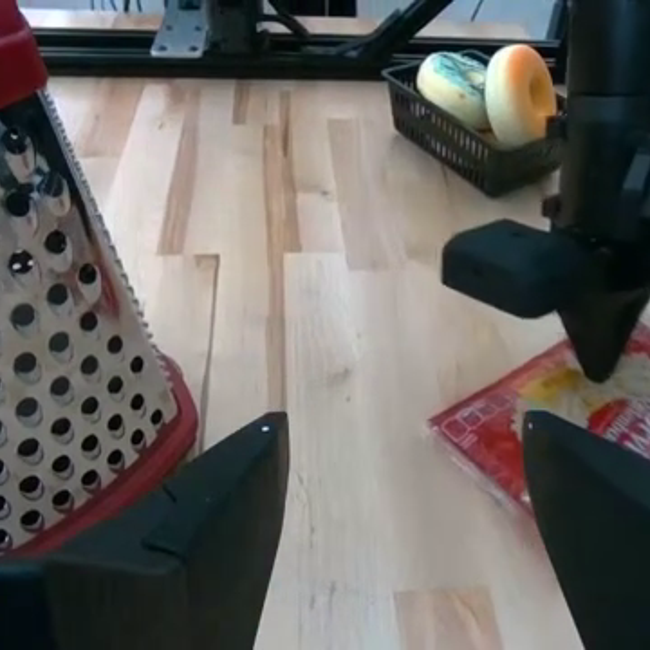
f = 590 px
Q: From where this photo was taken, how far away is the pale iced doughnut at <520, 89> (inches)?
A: It's roughly 17.2 inches from the lens.
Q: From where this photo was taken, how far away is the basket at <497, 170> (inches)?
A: It's roughly 17.8 inches from the lens.
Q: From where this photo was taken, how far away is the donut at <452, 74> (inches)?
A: It's roughly 18.1 inches from the lens.
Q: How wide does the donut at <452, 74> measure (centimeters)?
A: 5.0 centimeters
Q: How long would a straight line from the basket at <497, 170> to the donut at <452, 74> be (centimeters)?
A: ~8.5 centimeters
